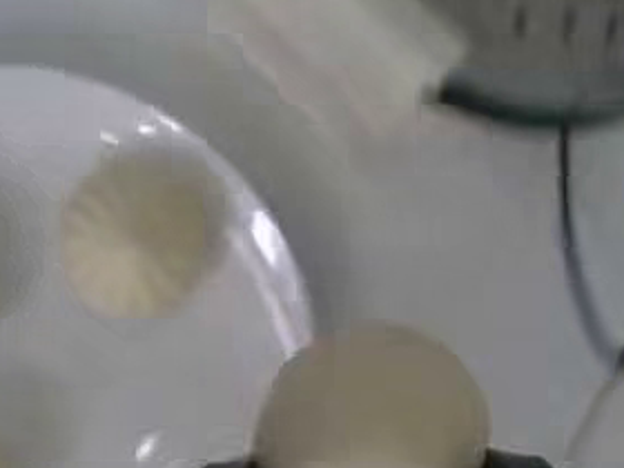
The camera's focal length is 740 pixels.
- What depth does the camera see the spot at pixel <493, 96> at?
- ~31.7 centimetres
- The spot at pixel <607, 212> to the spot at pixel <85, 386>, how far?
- ~37.1 centimetres
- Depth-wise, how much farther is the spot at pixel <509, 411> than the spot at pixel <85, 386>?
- ~8.8 centimetres
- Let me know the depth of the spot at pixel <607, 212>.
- ~52.2 centimetres
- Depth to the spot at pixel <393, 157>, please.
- ~47.3 centimetres
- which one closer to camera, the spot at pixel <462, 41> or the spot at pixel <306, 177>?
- the spot at pixel <462, 41>
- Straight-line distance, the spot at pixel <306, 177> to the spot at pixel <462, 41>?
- ~21.1 centimetres
